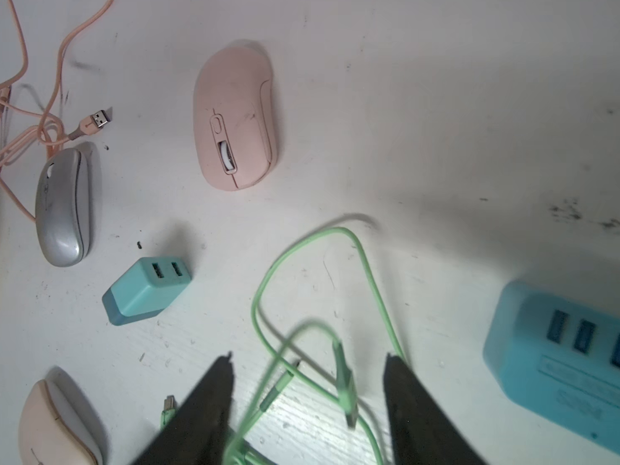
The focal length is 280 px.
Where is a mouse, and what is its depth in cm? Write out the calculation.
Position in the image: (234, 128)
Opposite edges: (229, 46), (238, 189)
Size in the image = √((238 - 229)² + (189 - 46)²) = 143 px
Physical size ≈ 10.3 cm
Depth = focal length · physical size / size in the image = 280 · 10.3 / 143 = 20.2 cm
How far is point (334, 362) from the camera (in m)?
0.18
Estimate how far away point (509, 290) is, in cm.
15.1
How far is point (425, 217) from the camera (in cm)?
17.4
